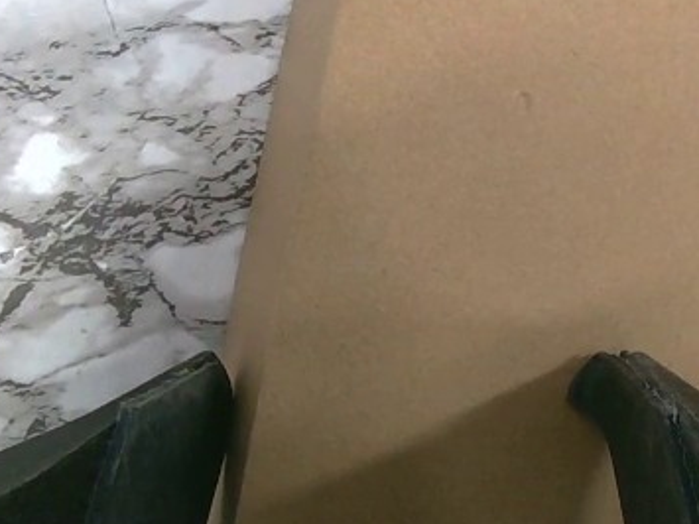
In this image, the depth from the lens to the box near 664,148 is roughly 0.145 m.
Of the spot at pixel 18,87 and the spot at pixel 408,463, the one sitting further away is the spot at pixel 18,87.
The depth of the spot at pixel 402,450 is 0.137 m.
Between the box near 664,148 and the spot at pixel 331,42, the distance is 0.067 m.
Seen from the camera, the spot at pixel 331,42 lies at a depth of 0.133 m.
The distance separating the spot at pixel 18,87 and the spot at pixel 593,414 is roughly 0.138 m.
